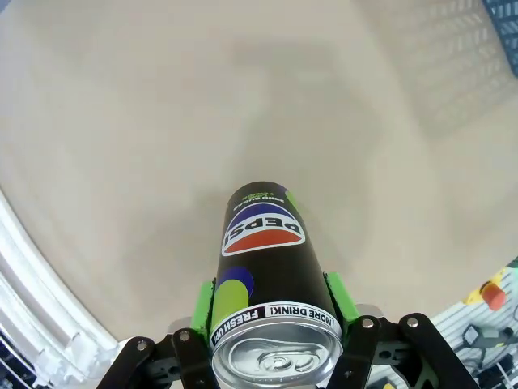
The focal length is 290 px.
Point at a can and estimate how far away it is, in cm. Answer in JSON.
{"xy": [276, 331], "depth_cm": 9.1}
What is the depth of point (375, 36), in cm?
20.5
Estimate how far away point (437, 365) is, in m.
0.068
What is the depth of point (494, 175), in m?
0.239
